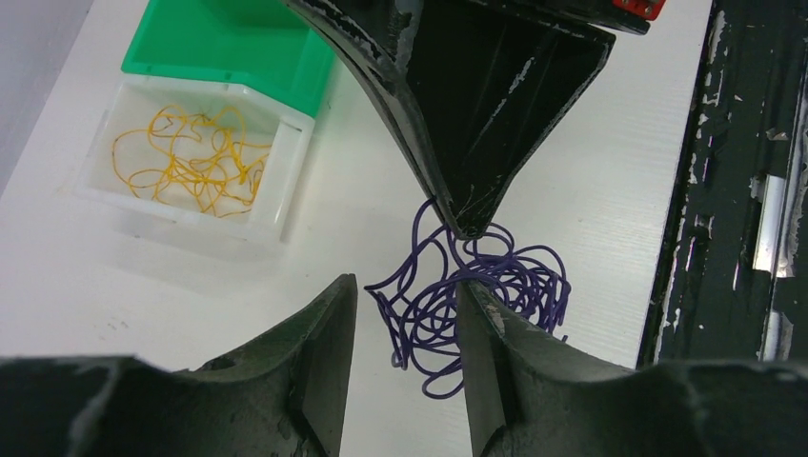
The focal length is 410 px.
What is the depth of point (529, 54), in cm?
11.2
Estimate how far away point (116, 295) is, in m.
0.417
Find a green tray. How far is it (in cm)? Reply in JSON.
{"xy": [239, 42], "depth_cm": 44.9}
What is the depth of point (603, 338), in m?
0.296
